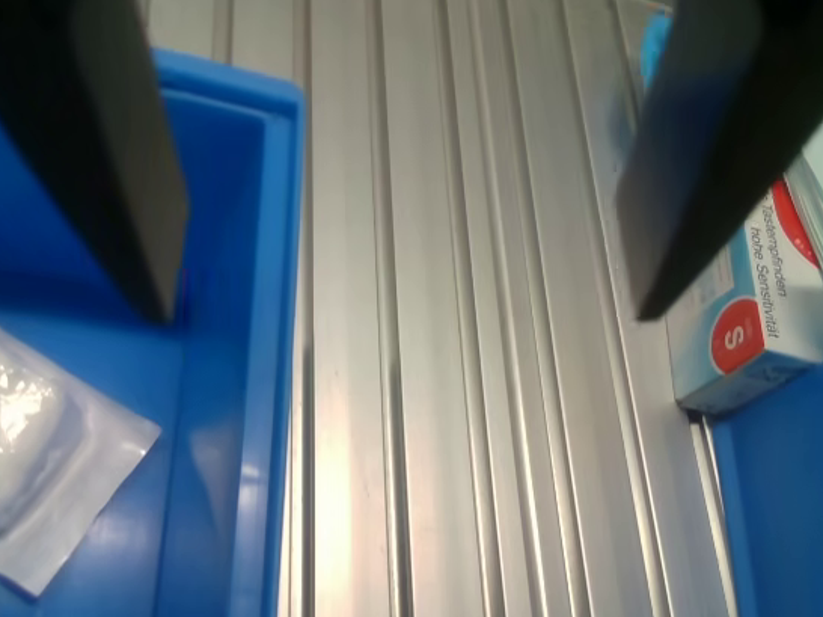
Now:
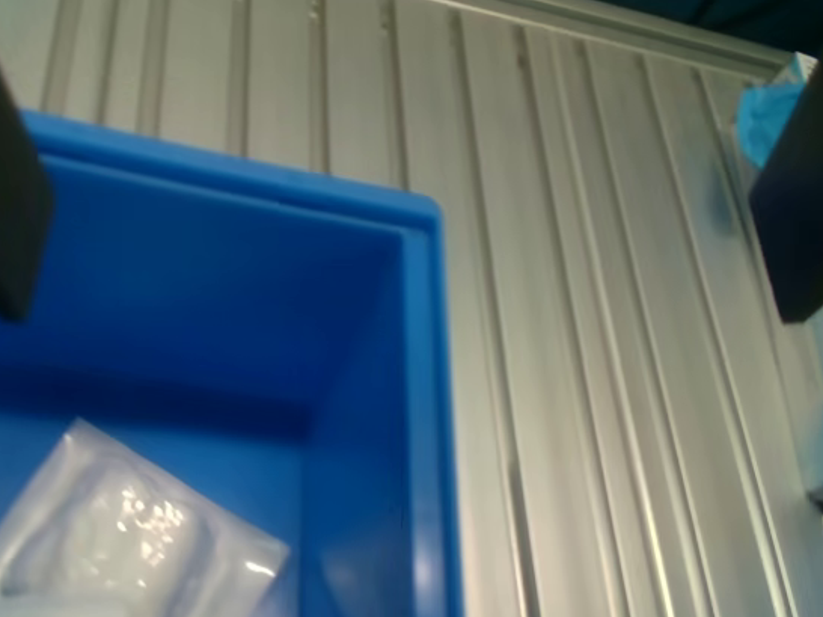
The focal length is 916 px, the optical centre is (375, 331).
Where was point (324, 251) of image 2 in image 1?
[185, 131]
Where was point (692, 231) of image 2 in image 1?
[591, 152]
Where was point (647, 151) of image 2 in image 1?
[553, 71]
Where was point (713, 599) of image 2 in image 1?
[576, 494]
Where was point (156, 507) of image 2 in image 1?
[19, 381]
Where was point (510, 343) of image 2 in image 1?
[399, 249]
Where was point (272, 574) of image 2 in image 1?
[142, 452]
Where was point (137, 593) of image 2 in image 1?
out of view
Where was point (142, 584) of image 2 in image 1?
[1, 451]
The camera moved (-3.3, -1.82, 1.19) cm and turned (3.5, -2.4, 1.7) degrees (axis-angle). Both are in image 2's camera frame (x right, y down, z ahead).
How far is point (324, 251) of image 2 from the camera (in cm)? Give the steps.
Same point in image 1: (185, 131)
Lens distortion: small
With the camera's turn undone = (185, 131) rotated by (-3.5, 2.4, -1.7) degrees = (222, 195)
Disparity in x = 222 − 324 = -102 px
Pixels from centre = 222 − 375 = -153 px
Depth = (focal length × move right − pixels from centre × move ahead) ÷ disparity = (916 × (-3.3) − (-153) × 1.19) ÷ (-102) = (-3022.8 − (-182.07)) ÷ (-102) = -2840.73 ÷ (-102) = 27.9 cm
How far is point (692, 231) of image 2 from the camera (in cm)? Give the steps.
Same point in image 1: (591, 152)
Lens distortion: small
With the camera's turn undone = (591, 152) rotated by (-3.5, 2.4, -1.7) degrees = (625, 201)
Disparity in x = 625 − 692 = -67 px
Pixels from centre = 625 − 375 = 250 px
Depth = (focal length × move right − pixels from centre × move ahead) ÷ disparity = (916 × (-3.3) − 250 × 1.19) ÷ (-67) = (-3022.8 − 297.5) ÷ (-67) = -3320.3 ÷ (-67) = 49.6 cm
